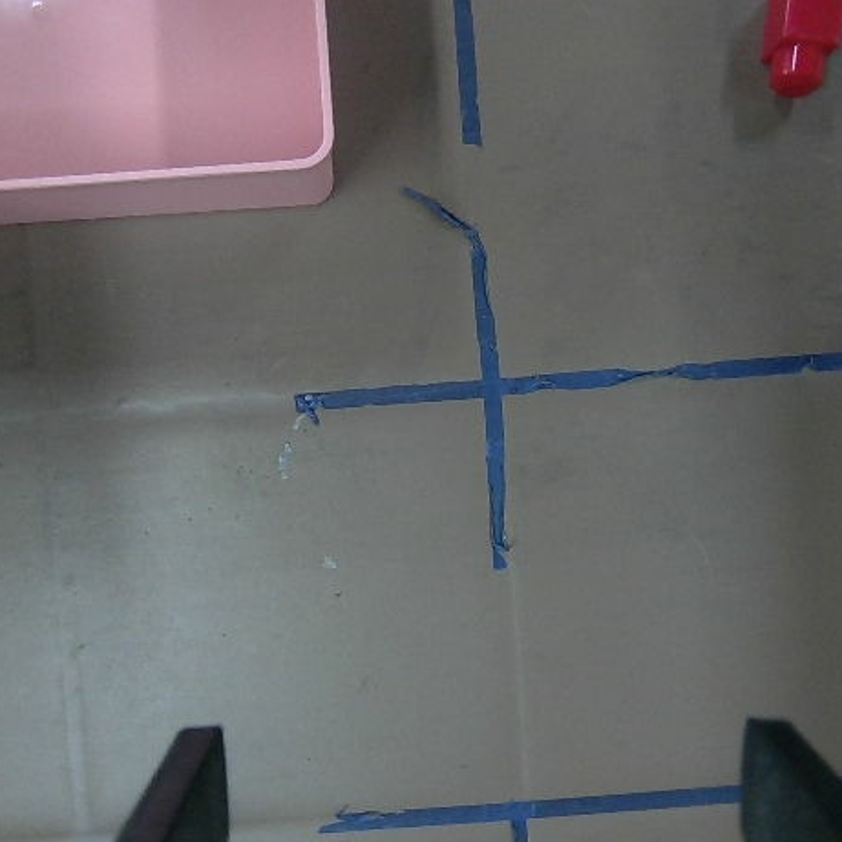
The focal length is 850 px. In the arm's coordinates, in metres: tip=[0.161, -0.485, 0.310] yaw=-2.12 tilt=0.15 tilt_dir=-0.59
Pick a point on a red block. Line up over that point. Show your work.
Red block: at (795, 48)
Spot straight below the gripper: (438, 561)
Error right in the image ≈ 0.191 m
Error up in the image ≈ 0.267 m
Image right, in the arm's axes = (cos(yaw), sin(yaw)) = (cos(-2.12), sin(-2.12)) = (-0.522, -0.853)
Image up, in the arm's axes = (-sin(yaw), cos(yaw)) = (0.853, -0.522)
Move = error right · image right + error up · image up = 0.191 · (-0.522, -0.853) + 0.267 · (0.853, -0.522) = (0.128, -0.302) m
New position = tip + move = (0.161, -0.485) + (0.128, -0.302) = (0.289, -0.787) m
Distance to move = √(0.128² + (-0.302)²) = 0.328 m
Lined up already (within 0.02 m)? 0.328 ≥ 0.02, so no
